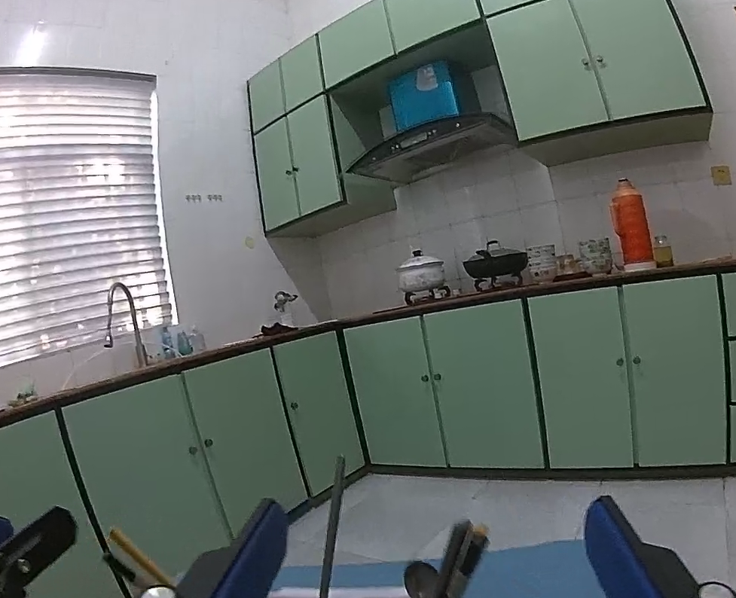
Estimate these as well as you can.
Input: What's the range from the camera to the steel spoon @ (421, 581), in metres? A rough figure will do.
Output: 0.24 metres
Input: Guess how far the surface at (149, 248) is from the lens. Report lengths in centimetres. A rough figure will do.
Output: 210 centimetres
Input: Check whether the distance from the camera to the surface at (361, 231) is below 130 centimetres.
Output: no
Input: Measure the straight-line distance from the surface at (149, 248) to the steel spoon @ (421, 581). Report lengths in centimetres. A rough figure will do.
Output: 221 centimetres
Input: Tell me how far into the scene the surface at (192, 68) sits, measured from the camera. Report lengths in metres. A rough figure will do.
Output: 2.41 metres
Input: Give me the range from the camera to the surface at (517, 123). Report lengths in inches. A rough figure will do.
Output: 67 inches
